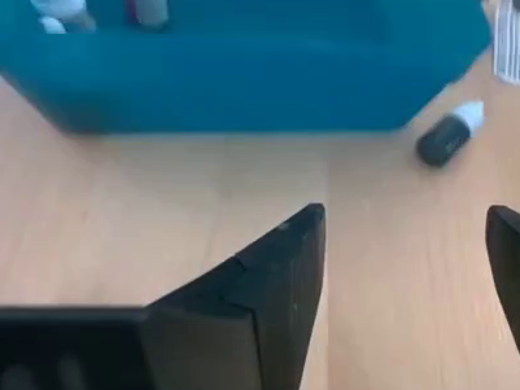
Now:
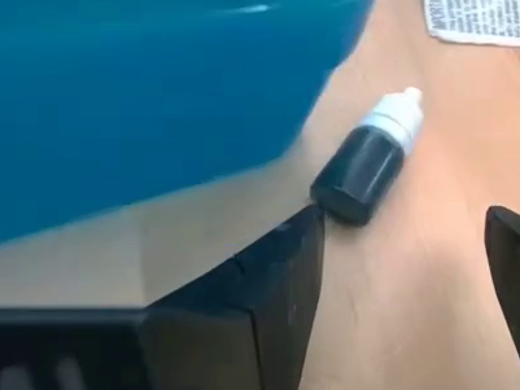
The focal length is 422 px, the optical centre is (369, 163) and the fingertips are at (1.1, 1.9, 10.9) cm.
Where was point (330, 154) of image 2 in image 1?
[426, 129]
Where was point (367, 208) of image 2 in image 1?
[445, 159]
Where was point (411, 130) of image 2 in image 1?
[476, 124]
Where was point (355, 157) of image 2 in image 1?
[443, 130]
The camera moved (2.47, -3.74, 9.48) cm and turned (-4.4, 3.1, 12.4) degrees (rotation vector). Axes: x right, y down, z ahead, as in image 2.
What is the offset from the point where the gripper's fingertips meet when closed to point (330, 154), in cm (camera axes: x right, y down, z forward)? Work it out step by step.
Same point in image 1: (426, 129)
Lens distortion: small
With the camera's turn undone = (426, 129) rotated by (4.4, -3.1, -12.4) degrees = (391, 88)
Shift in y = 88 - 154 = -66 px
Pixels from centre = 88 - 163 = -75 px
Depth = (focal length * move down - pixels from centre * move ahead) / shift = (422 * (-3.74) - (-75) * 9.48) / (-66) = (-1578.28 - (-711)) / (-66) = -867.28 / (-66) = 13.1 cm
Right of the camera = (x - centre x) * depth / focal length = (330 - 369) * 13.1 / 422 = -1.2 cm
Down from the camera = (y - centre y) * depth / focal length = (154 - 163) * 13.1 / 422 = -0.3 cm
From the fingertips = (right, down, depth) - fingertips = (-1.2, -0.3, 13.1) - (1.1, 1.9, 10.9) = (-2.3, -2.2, 2.2) cm
If I closed now, would that point be between the fingertips? no
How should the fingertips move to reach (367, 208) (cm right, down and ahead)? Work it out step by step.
Same point in image 1: (445, 159)
Lens distortion: small
With the camera's turn undone = (445, 159) rotated by (4.4, -3.1, -12.4) degrees = (416, 113)
Shift in y = 113 - 208 = -95 px
Pixels from centre = 113 - 163 = -50 px
Depth = (focal length * move down - pixels from centre * move ahead) / shift = (422 * (-3.74) - (-50) * 9.48) / (-95) = (-1578.28 - (-474)) / (-95) = -1104.28 / (-95) = 11.6 cm
Right of the camera = (x - centre x) * depth / focal length = (367 - 369) * 11.6 / 422 = -0.1 cm
Down from the camera = (y - centre y) * depth / focal length = (208 - 163) * 11.6 / 422 = 1.2 cm
From the fingertips = (right, down, depth) - fingertips = (-0.1, 1.2, 11.6) - (1.1, 1.9, 10.9) = (-1.2, -0.7, 0.7) cm
If I closed now, would that point be between the fingertips? maybe
